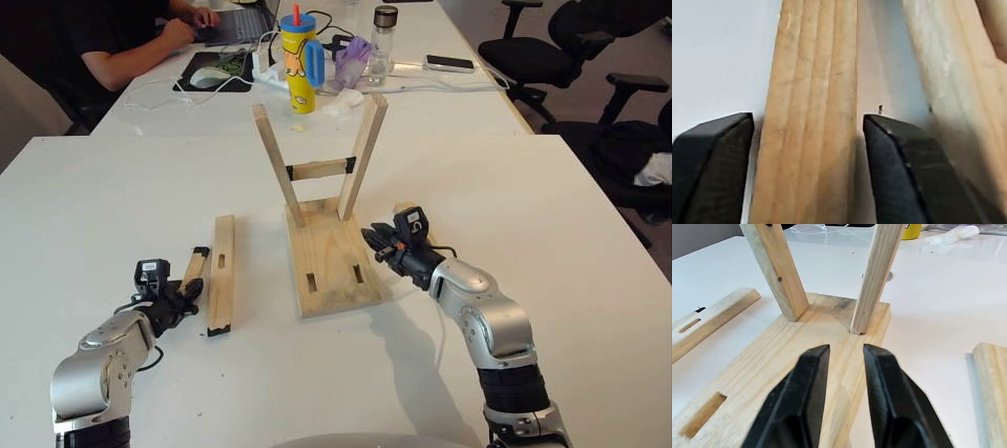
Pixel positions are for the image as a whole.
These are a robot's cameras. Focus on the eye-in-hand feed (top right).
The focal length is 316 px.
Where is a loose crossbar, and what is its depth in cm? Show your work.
Location: (815, 132)
Endpoints: (763, 128), (856, 132)
Size in pixels = sqrt((856 - 763)**2 + (132 - 128)**2) = 93 px
True size ~ 2.7 cm
Depth = focal length * true size / size in pixels = 316 * 2.7 / 93 = 9.2 cm
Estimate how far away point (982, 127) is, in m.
0.080
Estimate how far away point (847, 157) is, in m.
0.089
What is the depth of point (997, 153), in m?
0.077
